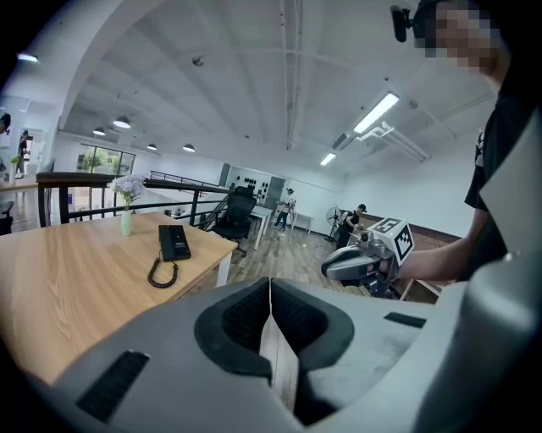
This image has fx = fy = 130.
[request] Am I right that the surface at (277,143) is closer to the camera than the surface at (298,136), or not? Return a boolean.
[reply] False
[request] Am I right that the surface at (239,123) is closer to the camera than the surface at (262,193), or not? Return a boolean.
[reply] True
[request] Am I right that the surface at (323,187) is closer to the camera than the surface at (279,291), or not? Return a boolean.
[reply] False
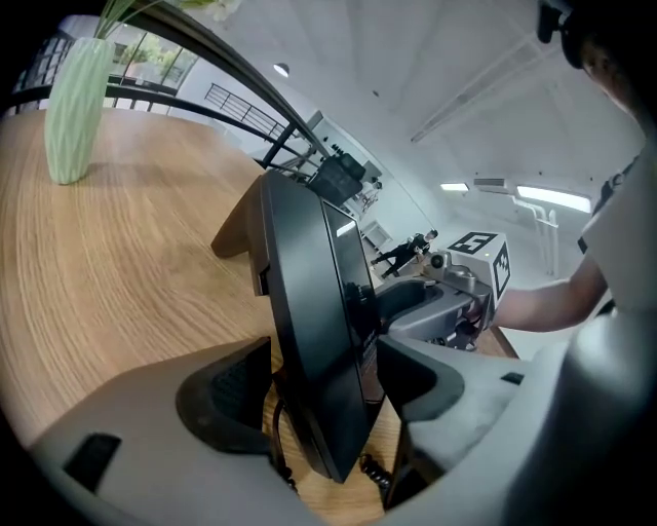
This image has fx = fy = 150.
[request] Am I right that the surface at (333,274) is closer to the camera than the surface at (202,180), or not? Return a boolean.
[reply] True
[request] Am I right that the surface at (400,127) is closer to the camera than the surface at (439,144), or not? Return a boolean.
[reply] False
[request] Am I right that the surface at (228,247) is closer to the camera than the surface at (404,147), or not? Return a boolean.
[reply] True
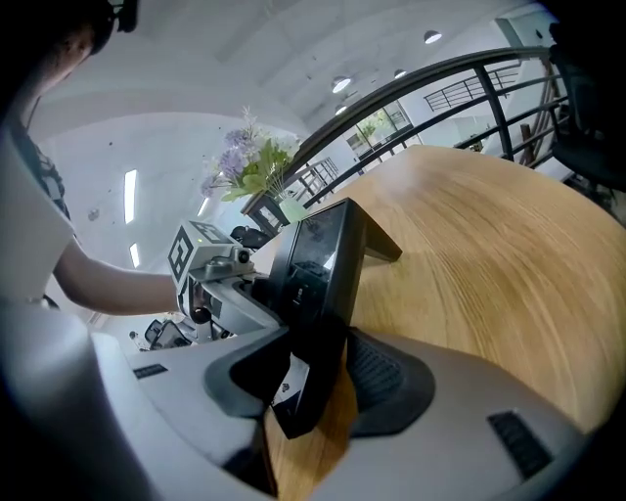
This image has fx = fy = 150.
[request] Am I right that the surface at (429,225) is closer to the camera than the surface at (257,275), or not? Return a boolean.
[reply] True
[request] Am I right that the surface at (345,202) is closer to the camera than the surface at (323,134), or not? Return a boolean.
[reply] True
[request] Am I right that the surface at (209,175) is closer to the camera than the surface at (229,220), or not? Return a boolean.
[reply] True
